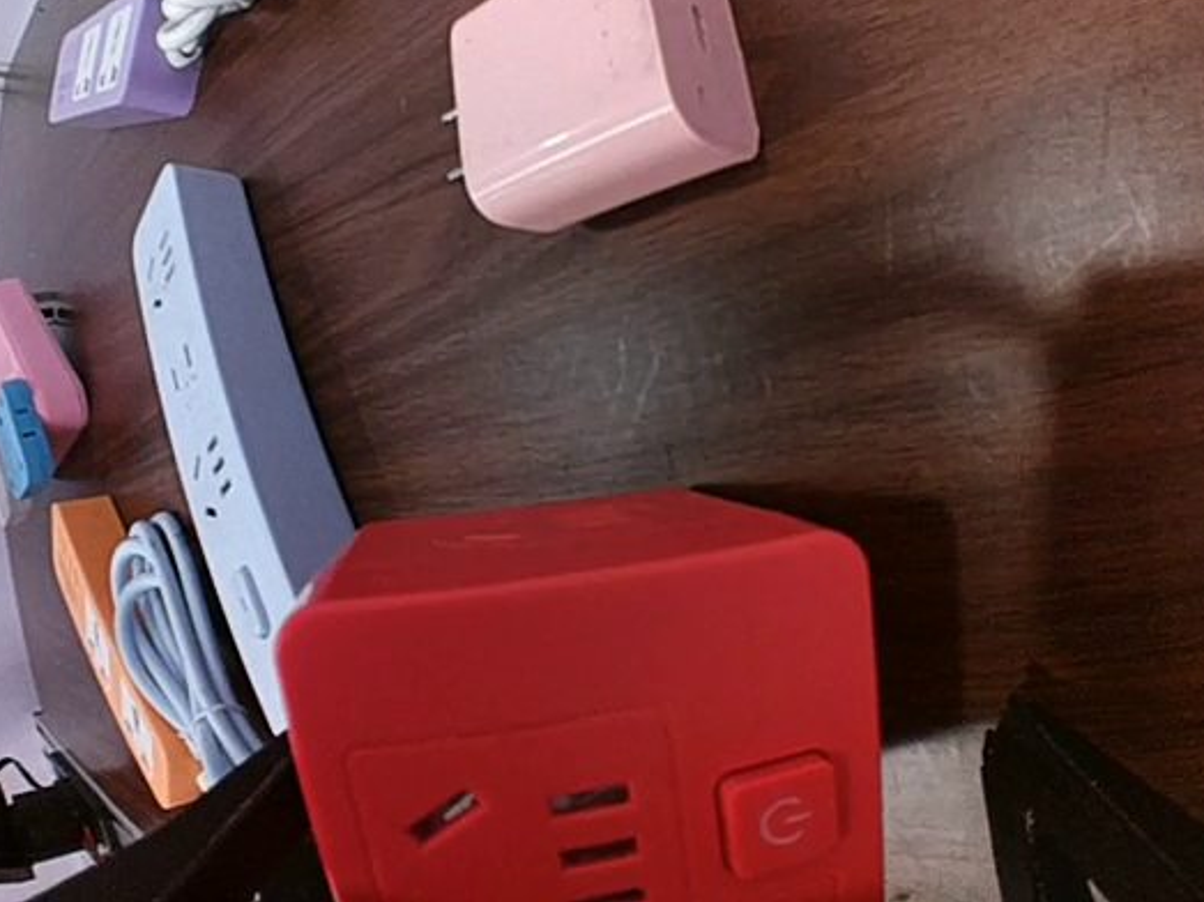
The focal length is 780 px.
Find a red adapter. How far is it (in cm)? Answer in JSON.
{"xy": [585, 702], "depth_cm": 6.4}
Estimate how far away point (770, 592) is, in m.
0.070
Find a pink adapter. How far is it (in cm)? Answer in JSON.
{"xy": [599, 70], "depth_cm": 10.8}
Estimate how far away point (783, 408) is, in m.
0.123
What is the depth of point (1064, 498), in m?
0.098
